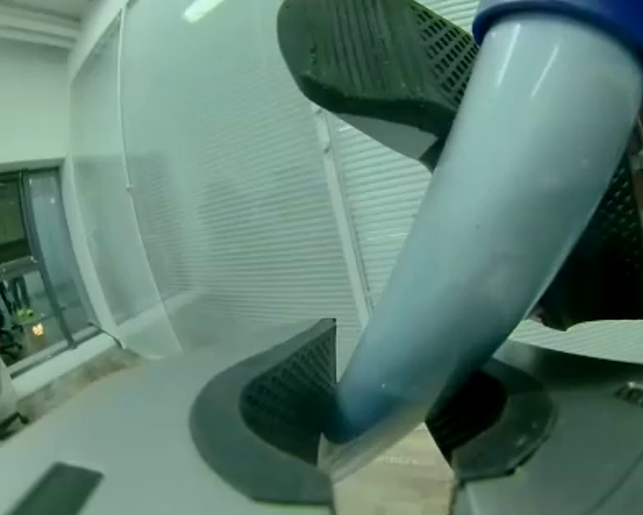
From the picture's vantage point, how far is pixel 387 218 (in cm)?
67.2

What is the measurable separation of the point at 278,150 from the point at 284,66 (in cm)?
27.2

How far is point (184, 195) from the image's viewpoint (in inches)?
40.35

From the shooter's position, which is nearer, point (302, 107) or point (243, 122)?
point (302, 107)

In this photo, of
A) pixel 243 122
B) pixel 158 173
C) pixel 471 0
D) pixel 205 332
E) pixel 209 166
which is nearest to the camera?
pixel 471 0

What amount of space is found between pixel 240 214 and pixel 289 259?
25.4cm

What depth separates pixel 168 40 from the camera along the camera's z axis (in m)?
0.81

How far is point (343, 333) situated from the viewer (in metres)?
0.89

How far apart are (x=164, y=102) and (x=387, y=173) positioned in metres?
1.07

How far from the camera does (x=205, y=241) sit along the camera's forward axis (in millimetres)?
1051

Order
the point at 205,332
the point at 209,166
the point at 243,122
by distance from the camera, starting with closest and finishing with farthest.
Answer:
1. the point at 243,122
2. the point at 209,166
3. the point at 205,332

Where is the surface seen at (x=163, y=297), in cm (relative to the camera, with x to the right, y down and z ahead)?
(-93.6, 26.6, 141.8)

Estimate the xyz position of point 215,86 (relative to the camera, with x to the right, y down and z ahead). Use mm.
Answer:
(-426, -615, 768)

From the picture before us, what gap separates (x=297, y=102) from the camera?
65.6 centimetres

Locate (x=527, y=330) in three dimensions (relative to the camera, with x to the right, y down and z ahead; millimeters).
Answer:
(606, 258, 607)

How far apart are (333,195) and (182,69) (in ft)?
2.91

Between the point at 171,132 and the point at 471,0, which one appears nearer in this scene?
the point at 471,0

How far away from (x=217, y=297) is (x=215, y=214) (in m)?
0.40

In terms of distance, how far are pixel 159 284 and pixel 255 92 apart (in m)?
1.21

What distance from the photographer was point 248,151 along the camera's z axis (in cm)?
79.5

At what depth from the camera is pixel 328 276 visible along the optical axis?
0.83m

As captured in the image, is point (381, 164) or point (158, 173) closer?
point (381, 164)

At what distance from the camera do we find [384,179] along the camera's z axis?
63.4 cm
